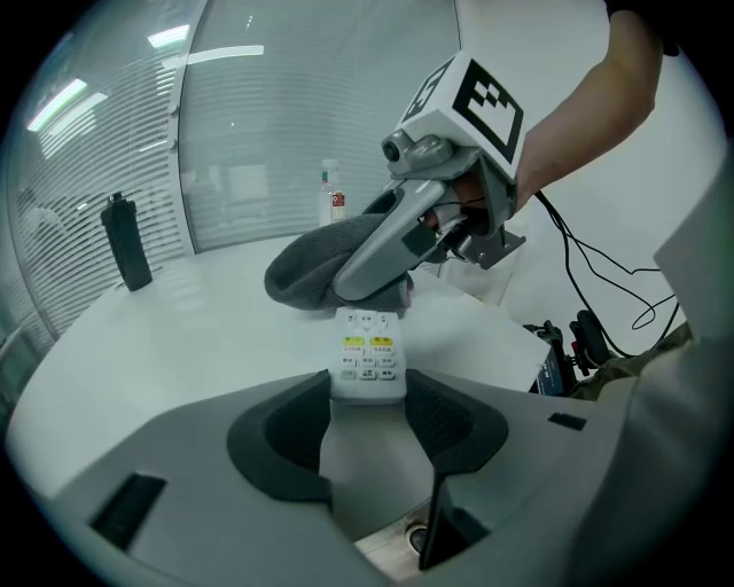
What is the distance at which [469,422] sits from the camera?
0.148ft

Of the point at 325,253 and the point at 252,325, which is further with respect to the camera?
the point at 252,325

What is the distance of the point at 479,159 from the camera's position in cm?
7.3

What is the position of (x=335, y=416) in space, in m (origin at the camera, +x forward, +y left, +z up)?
(0.091, 0.019, -0.075)

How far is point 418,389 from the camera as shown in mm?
78

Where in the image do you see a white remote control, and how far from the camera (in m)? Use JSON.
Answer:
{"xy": [368, 358], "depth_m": 0.102}

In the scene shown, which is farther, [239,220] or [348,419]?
[239,220]

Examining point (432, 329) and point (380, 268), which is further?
point (432, 329)

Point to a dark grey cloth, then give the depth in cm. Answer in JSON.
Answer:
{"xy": [302, 269], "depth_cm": 12.3}

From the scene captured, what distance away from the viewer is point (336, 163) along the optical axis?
0.362 metres

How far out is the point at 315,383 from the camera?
7.7 cm

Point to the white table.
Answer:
[172,334]

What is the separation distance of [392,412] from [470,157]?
0.160 m

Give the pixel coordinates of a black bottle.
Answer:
[125, 241]

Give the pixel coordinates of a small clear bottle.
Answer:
(334, 196)

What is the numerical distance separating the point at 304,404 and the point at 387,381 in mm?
49

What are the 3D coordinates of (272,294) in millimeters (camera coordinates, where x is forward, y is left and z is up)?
(127, 75, -1)

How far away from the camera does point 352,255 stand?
11.6 centimetres

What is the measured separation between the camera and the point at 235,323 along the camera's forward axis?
0.489 ft

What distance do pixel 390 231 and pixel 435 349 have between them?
0.101 metres

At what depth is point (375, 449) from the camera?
0.074m

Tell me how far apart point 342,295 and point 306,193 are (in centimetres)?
50.4
